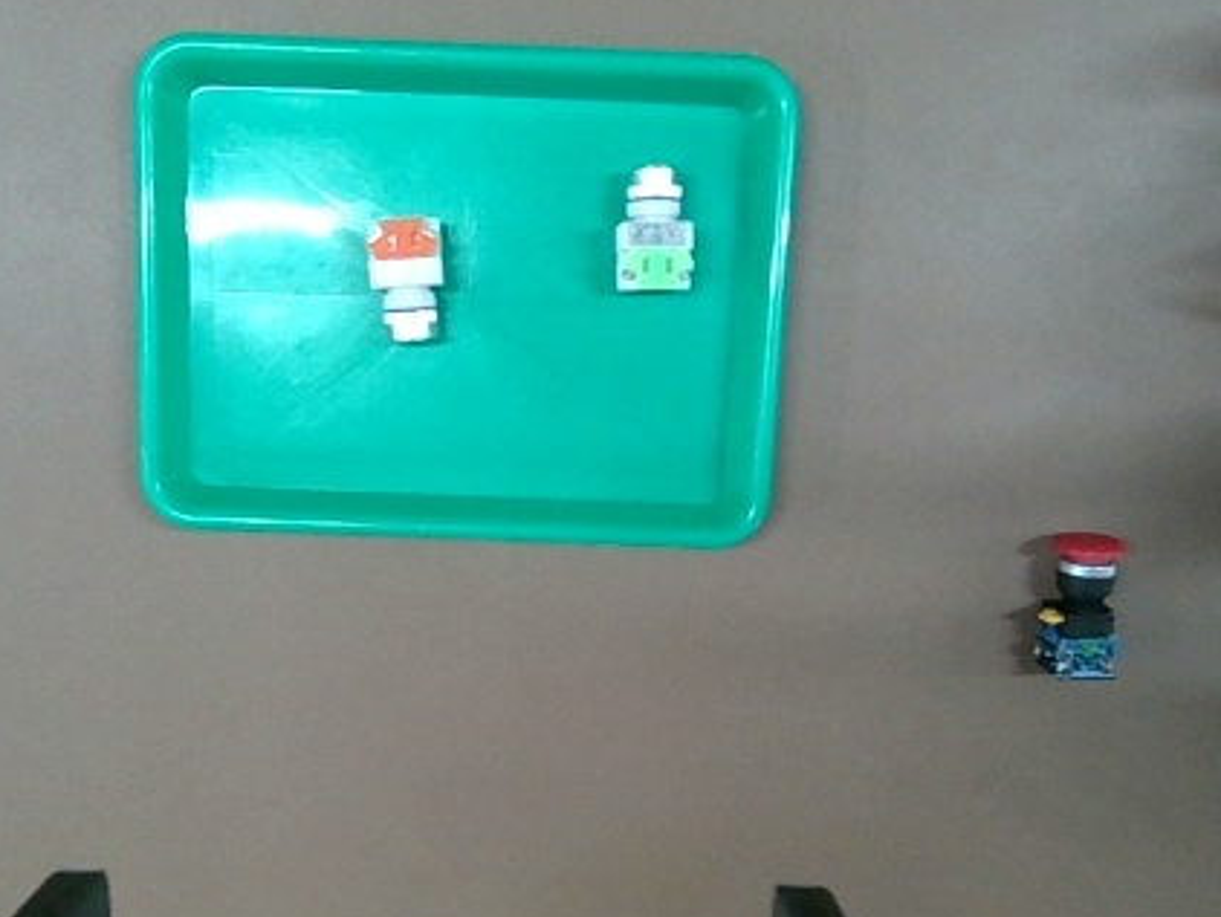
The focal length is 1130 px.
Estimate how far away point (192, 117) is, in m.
0.59
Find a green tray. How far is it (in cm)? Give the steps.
Pixel: (583, 412)
Opposite edges: (139, 279), (783, 302)
Apparent size = √((783 − 139)² + (302 − 279)²) = 644 px
Real size ≈ 33.6 cm
Depth = focal length × real size ÷ apparent size = 1130 × 33.6 ÷ 644 = 59.0 cm
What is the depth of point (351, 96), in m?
0.59
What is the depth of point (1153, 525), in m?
0.63
